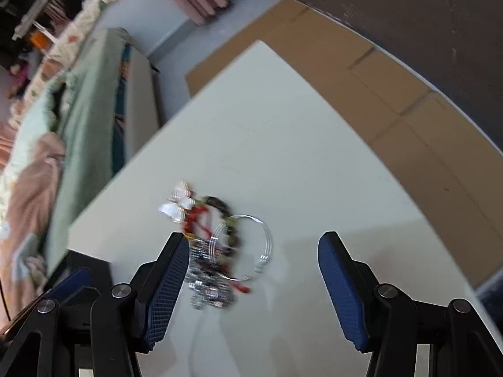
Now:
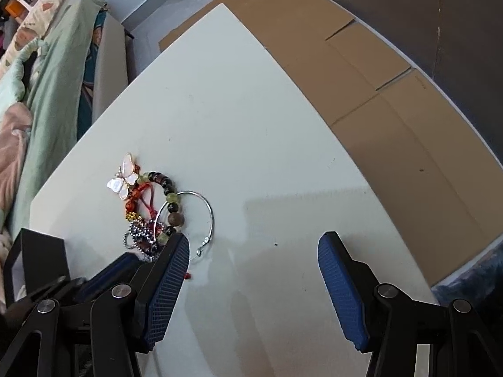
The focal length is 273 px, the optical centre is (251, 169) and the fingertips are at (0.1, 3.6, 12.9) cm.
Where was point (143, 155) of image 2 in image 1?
[197, 181]
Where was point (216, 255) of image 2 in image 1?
[274, 272]
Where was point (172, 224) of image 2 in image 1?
[230, 246]
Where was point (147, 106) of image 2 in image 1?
[196, 135]
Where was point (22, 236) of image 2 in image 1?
[70, 257]
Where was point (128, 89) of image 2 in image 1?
[175, 119]
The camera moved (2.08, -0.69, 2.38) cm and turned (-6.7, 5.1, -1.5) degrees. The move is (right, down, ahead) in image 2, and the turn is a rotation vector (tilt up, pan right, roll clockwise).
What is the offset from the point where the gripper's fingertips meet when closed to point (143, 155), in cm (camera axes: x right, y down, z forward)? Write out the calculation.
In image 1: (197, 181)
Lens distortion: too large to triangulate
Depth by eye ≈ 22.6 cm
Right of the camera ≈ -9.5 cm
Down from the camera ≈ -1.2 cm
Offset = (right, down, depth) − fingertips = (-9.5, -1.2, 22.6) − (0.1, 3.6, 12.9) = (-9.6, -4.8, 9.7) cm
Would the fingertips close on that exact spot? no
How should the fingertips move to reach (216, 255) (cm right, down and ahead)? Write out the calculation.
In image 1: (274, 272)
Lens distortion: too large to triangulate
Depth by eye ≈ 15.8 cm
Right of the camera ≈ -2.1 cm
Down from the camera ≈ 5.2 cm
Offset = (right, down, depth) − fingertips = (-2.1, 5.2, 15.8) − (0.1, 3.6, 12.9) = (-2.2, 1.6, 2.9) cm
Would the fingertips close on that exact spot? no
